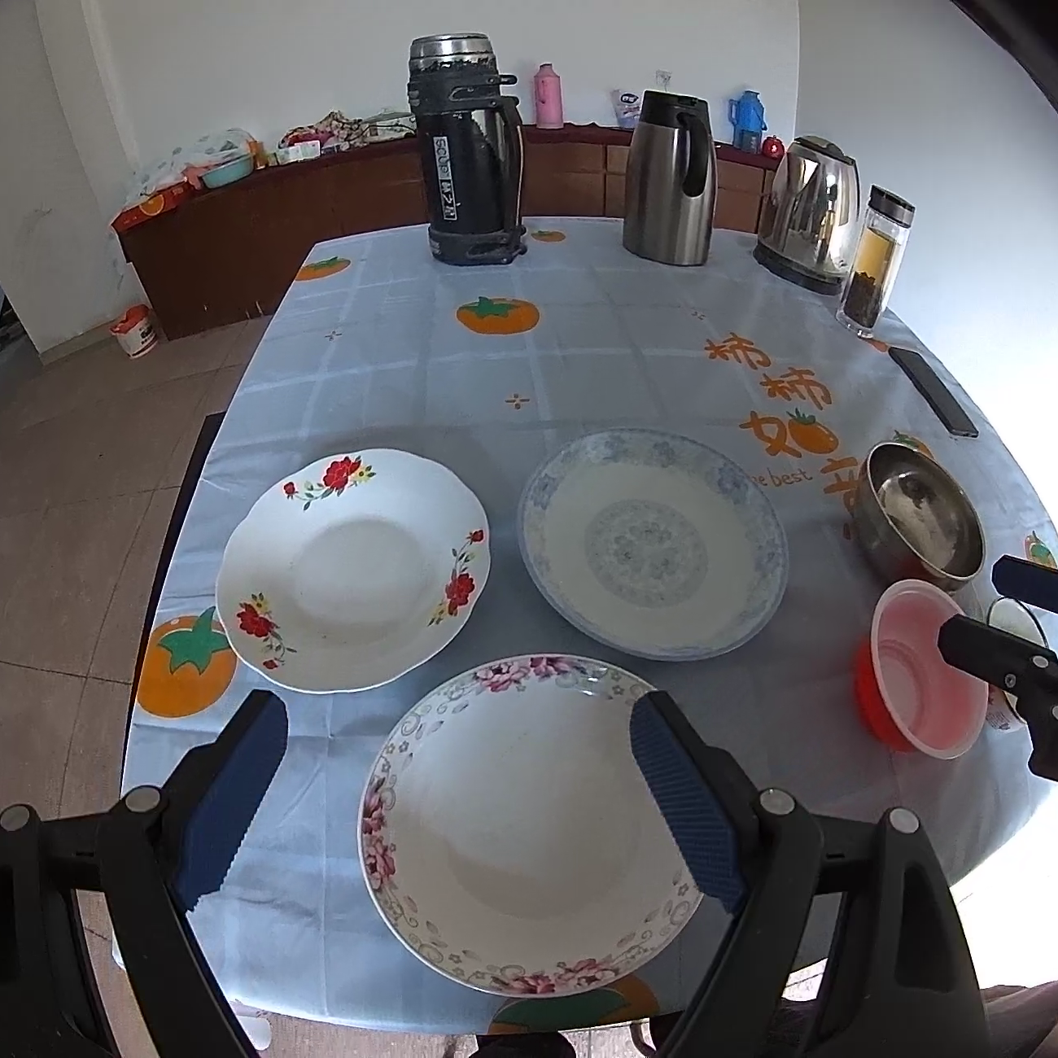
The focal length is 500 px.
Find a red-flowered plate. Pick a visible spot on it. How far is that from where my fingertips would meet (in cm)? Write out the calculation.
Where the fingertips would meet: pixel (455, 690), depth ~ 13.1 cm
Red-flowered plate: pixel (353, 570), depth ~ 32.9 cm
Ahead = object depth - fingertip depth = 32.9 - 13.1 = 19.8 cm
Right of the fingertips ~ -6.8 cm
Down from the fingertips ~ -2.8 cm
Straight-line distance = sqrt(ahead**2 + right**2 + down**2) = sqrt(19.8**2 + (-6.8)**2 + (-2.8)**2) = 21.1 cm
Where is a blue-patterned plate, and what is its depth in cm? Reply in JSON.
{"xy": [647, 538], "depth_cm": 31.5}
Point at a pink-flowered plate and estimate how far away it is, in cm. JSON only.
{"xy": [521, 857], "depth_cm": 22.0}
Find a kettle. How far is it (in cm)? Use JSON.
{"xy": [810, 211], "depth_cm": 45.7}
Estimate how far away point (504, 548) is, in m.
0.328
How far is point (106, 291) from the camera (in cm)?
238.9
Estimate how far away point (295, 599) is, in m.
0.319
